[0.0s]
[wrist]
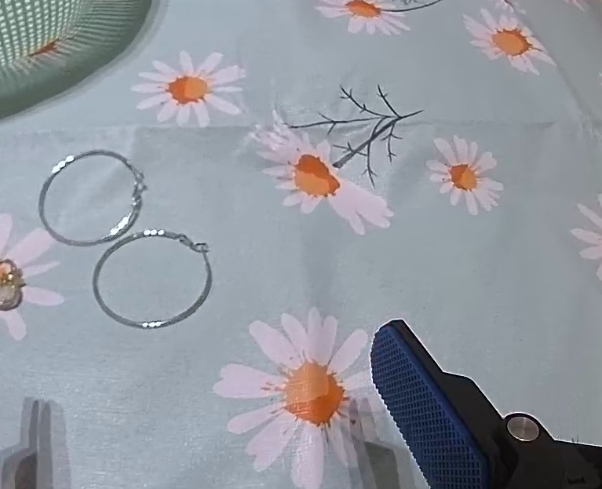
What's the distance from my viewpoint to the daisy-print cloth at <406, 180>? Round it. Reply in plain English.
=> Maybe 21cm.
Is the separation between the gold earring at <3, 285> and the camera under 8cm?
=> No
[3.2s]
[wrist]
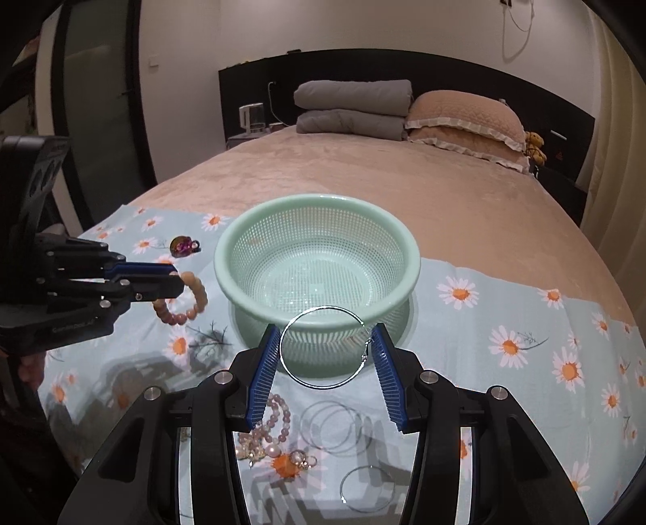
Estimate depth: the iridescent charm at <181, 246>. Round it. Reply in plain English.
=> 36cm or so.
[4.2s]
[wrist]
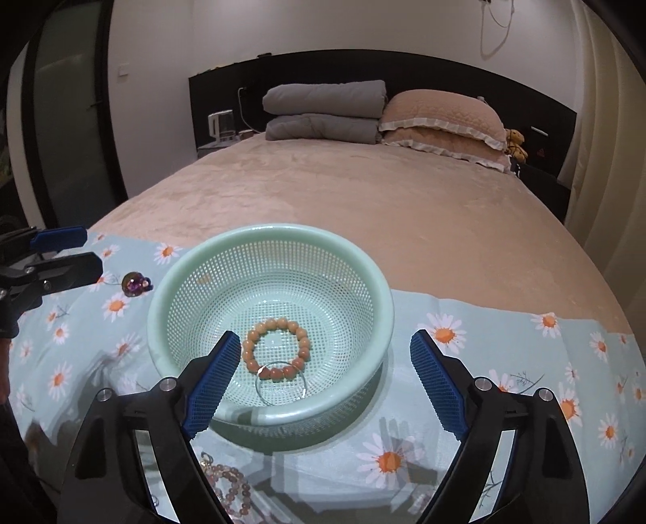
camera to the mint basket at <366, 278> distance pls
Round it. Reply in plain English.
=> Its depth is about 22cm.
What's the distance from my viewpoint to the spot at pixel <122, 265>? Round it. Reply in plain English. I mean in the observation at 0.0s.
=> Approximately 17cm.
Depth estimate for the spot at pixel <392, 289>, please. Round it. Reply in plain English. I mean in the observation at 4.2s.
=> 30cm from the camera.
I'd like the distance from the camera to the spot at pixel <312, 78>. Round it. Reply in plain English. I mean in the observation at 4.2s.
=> I'd estimate 126cm.
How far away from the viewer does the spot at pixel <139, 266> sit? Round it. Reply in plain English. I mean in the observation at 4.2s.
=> About 34cm.
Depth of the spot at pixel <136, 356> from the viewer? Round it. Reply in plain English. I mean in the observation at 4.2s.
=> 21cm from the camera.
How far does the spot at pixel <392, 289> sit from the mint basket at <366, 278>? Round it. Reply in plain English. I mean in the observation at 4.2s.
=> Roughly 9cm.
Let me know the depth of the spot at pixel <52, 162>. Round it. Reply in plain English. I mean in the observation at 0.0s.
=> Around 19cm.
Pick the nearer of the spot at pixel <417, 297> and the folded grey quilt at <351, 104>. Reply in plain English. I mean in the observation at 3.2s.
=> The nearer one is the spot at pixel <417, 297>.
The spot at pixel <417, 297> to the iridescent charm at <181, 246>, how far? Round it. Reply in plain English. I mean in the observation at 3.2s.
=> My estimate is 36cm.
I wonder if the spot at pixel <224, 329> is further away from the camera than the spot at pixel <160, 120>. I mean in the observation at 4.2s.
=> No
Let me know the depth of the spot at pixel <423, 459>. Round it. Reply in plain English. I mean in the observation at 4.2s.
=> Looks like 15cm.
